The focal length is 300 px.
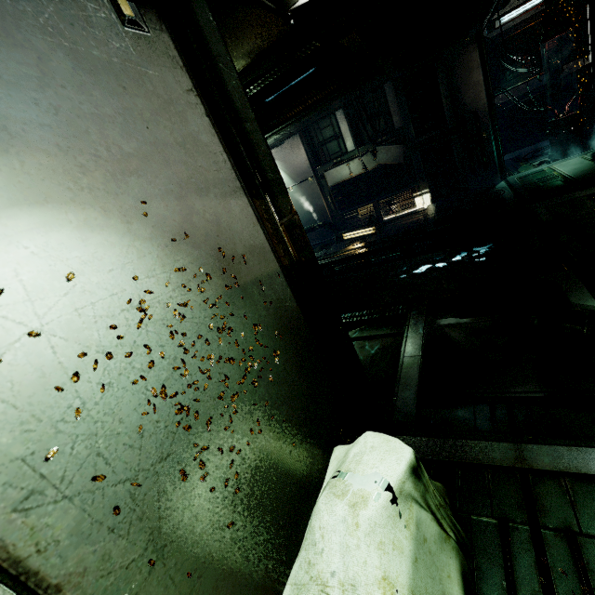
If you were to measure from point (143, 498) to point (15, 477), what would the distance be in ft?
1.23

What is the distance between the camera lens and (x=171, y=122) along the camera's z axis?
4.50 ft

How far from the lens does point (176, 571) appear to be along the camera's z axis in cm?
102

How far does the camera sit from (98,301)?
974 millimetres

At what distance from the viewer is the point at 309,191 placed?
41.8 ft

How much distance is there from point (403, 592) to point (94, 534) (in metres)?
0.99

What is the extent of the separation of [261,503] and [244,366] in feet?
2.10

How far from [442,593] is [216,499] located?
3.10 feet

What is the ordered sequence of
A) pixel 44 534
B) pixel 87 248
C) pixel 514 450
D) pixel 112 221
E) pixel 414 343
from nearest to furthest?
pixel 44 534 < pixel 87 248 < pixel 112 221 < pixel 514 450 < pixel 414 343

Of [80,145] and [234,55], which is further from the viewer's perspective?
[234,55]

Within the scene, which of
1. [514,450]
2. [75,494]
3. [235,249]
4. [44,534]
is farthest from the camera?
[514,450]

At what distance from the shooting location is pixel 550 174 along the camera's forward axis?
8438mm

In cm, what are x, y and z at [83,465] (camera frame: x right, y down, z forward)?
(-62, 49, 86)

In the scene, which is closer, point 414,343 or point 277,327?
point 277,327

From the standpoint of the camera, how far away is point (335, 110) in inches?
403

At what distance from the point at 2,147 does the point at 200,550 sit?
1.47 meters

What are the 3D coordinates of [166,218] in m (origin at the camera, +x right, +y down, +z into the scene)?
(-0.55, -0.34, 1.25)

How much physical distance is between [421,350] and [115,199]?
415cm

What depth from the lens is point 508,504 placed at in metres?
1.77

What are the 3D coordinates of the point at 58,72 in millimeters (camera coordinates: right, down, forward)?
(-804, -754, 1000)

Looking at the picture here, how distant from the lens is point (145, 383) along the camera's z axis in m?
1.05

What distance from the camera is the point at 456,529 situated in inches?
53.7

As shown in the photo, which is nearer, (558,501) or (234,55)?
(558,501)
